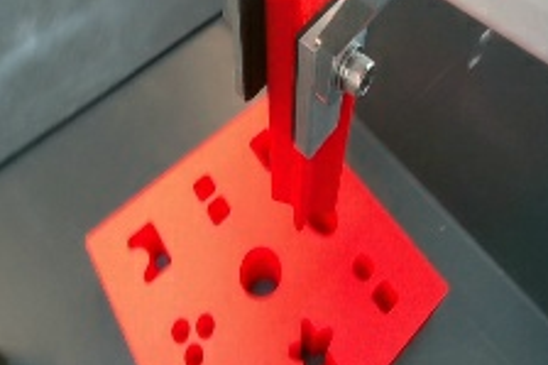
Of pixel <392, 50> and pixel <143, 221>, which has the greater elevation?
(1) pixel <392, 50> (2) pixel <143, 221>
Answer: 1
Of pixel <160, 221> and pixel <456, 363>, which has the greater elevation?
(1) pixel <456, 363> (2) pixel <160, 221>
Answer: 2
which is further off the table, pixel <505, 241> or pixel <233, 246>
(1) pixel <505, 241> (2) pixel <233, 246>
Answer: 2
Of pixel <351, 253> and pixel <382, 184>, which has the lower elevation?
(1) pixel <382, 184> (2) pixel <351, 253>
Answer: 1
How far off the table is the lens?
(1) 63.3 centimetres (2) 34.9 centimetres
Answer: 2
